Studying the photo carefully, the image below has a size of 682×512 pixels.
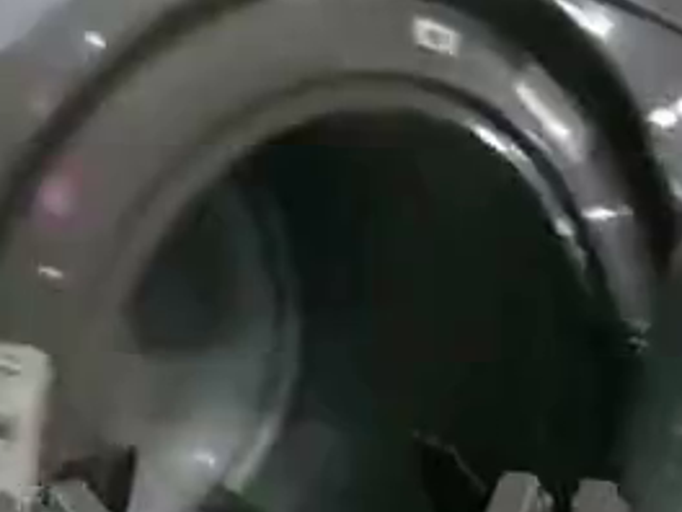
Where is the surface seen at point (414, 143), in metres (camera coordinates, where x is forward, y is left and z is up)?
(0.587, -0.048, 0.076)

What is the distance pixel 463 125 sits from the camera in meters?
0.575

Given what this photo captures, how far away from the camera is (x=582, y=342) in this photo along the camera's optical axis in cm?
68.1

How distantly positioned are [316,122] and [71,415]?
220mm

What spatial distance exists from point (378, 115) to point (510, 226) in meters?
0.181

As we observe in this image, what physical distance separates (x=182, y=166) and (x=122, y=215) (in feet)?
0.142

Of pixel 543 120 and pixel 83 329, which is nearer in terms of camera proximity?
pixel 83 329

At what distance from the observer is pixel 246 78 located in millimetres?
467

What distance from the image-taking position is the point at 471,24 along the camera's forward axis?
1.826 ft

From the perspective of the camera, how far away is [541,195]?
62.7 cm

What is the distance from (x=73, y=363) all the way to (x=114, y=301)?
38 millimetres

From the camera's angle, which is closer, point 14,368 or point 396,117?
point 14,368

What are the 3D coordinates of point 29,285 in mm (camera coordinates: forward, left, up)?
(400, 151, -14)

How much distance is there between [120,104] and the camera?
42.1 centimetres

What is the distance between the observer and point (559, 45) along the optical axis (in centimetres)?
59.4

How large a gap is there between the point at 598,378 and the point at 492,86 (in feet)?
0.823

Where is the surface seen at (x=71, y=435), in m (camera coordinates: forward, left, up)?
(0.418, 0.137, -0.091)

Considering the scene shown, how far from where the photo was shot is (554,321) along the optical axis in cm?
69.7

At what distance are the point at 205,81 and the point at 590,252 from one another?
0.336 meters

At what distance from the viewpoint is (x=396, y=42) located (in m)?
0.529
